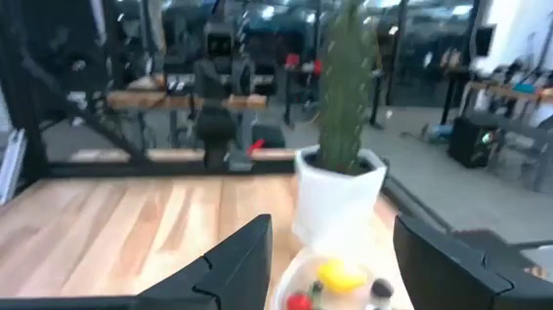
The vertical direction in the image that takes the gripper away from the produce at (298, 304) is up.
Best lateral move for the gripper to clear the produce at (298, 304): right.
